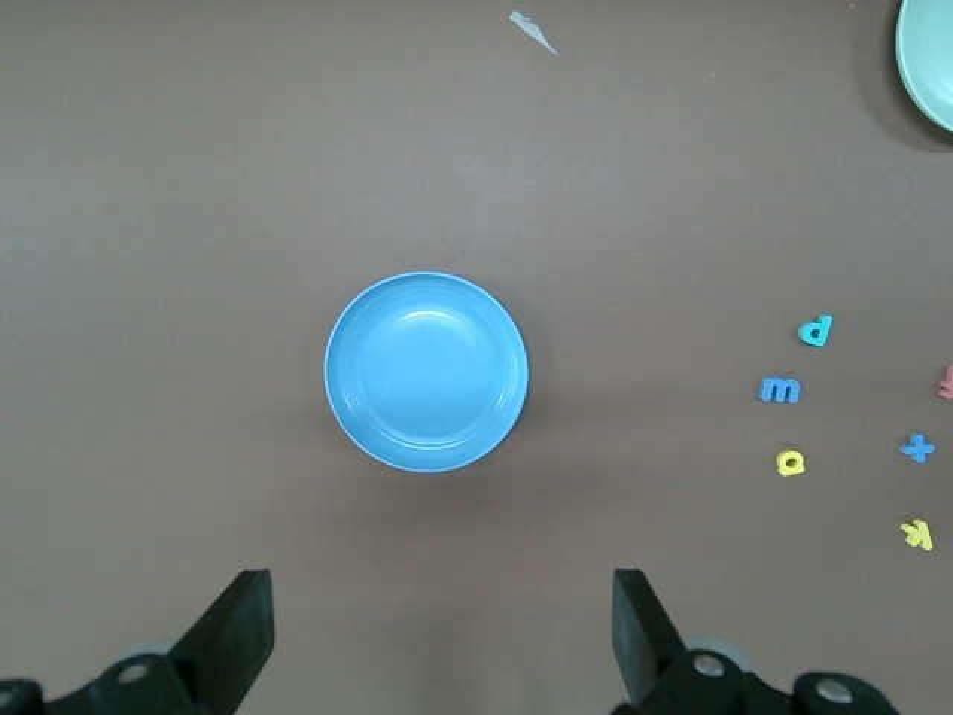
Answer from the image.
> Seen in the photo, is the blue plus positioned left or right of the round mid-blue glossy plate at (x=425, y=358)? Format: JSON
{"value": "right"}
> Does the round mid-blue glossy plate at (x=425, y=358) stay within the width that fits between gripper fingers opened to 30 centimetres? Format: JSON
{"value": true}
